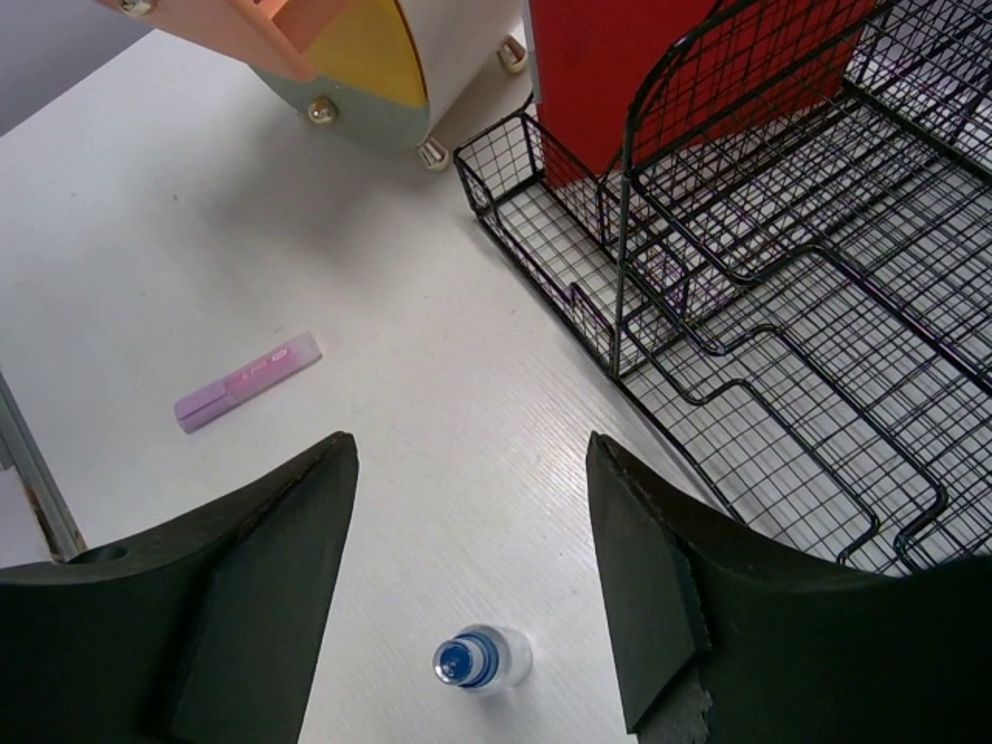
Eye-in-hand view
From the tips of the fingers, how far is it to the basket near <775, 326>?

321 mm from the fingertips.

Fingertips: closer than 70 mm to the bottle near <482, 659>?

no

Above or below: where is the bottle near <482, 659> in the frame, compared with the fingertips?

The bottle near <482, 659> appears below the fingertips in the frame.

